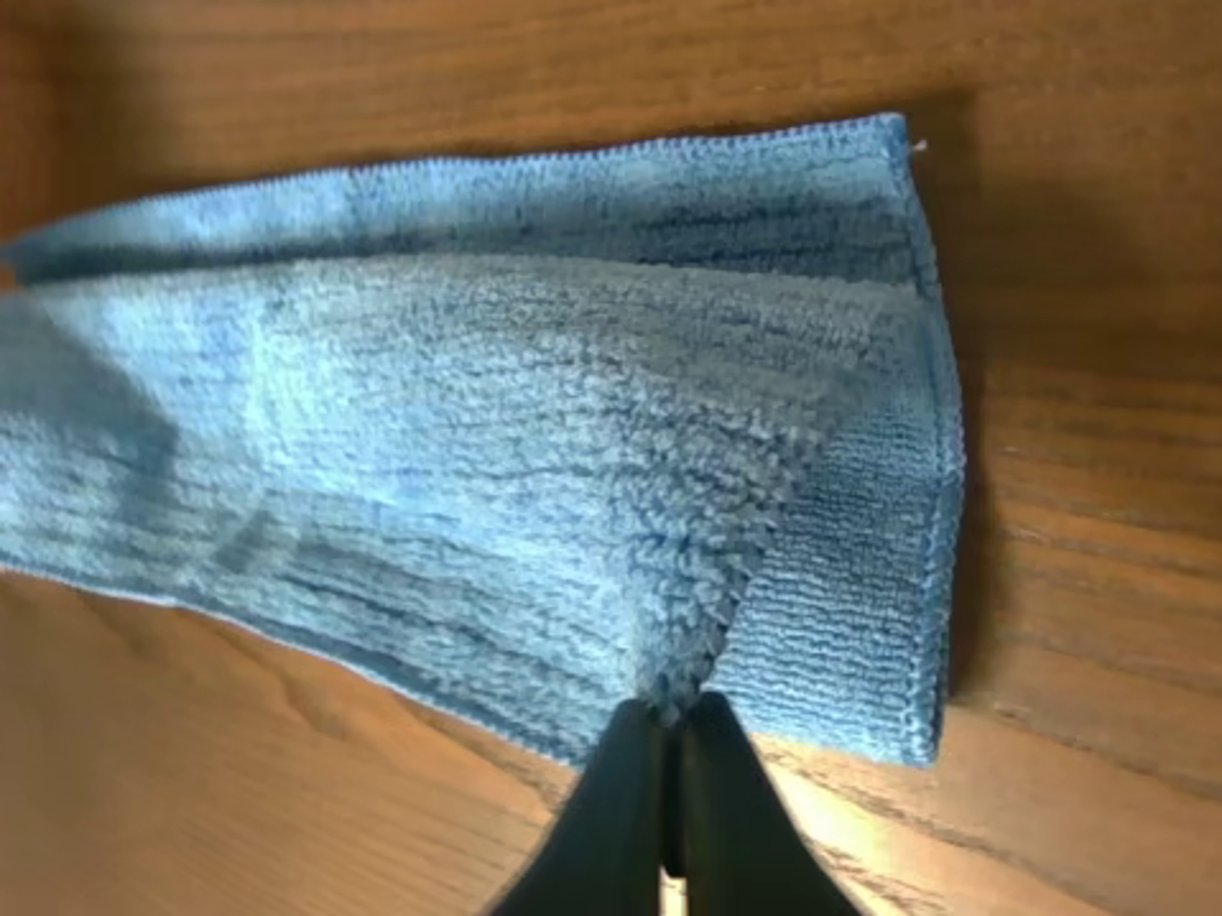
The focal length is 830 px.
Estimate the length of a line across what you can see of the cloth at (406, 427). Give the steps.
Actual size: about 12.9 cm
Opposite edges: (406, 164), (406, 692)
Size in the image = 692 - 164 = 528 px
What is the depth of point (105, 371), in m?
0.238
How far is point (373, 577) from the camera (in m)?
0.207
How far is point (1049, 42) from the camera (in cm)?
13.9
